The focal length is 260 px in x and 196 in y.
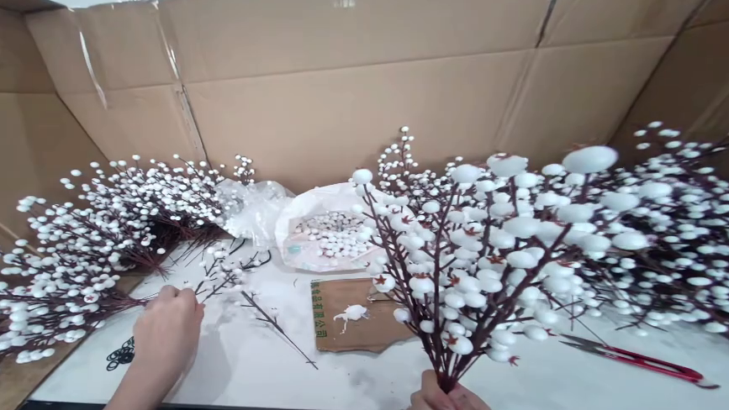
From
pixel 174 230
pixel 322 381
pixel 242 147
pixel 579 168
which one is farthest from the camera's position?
pixel 242 147

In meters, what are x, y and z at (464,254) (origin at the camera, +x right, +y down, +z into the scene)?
(0.067, 0.048, 0.210)

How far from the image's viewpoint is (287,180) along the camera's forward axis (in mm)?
693

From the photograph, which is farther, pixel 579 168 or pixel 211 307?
pixel 211 307

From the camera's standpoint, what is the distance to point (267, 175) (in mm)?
672

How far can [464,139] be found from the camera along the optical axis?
715mm

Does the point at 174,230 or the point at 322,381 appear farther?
the point at 174,230

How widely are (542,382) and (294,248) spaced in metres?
0.403

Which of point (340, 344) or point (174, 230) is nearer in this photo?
point (340, 344)

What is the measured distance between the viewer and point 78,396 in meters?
0.202

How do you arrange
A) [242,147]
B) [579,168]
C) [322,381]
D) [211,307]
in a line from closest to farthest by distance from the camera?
1. [579,168]
2. [322,381]
3. [211,307]
4. [242,147]

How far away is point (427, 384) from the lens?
22.3 cm

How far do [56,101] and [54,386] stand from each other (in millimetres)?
733

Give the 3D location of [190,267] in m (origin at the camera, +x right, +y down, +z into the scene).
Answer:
(-0.348, 0.166, 0.450)

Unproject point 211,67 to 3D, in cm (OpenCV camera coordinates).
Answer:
(-31.6, -38.0, 51.6)

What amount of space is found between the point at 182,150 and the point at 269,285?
0.506 m

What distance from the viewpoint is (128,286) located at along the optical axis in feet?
1.222

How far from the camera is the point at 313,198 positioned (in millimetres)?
505

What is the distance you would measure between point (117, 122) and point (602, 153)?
2.724ft

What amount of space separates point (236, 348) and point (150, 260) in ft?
0.954

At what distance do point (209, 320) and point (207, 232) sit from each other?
1.077 ft

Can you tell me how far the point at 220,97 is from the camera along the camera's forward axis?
1.846 feet

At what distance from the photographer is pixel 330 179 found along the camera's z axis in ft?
2.340
